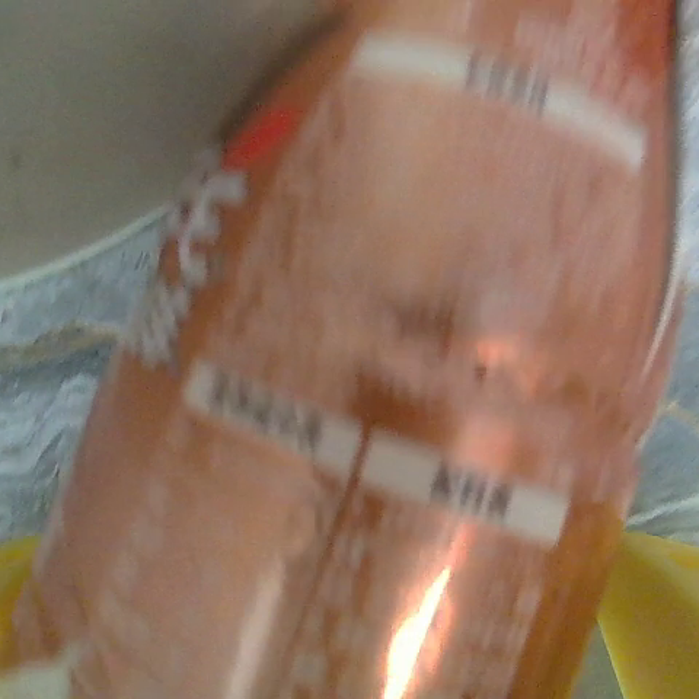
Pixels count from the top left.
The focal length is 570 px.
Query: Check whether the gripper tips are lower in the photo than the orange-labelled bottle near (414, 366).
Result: Yes.
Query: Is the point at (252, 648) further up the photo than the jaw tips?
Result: No.
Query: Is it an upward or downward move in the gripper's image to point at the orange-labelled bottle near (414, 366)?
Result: It has to go up to point at the orange-labelled bottle near (414, 366).
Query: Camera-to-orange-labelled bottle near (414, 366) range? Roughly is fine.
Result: 6 cm, roughly.
